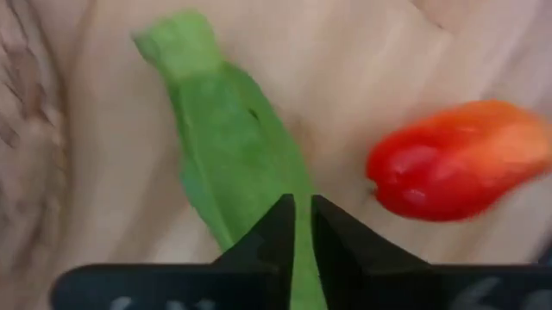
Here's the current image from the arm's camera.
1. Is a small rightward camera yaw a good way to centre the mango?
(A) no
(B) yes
B
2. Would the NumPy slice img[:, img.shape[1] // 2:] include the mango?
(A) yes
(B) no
A
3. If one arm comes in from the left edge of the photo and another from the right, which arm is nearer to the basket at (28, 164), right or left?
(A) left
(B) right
A
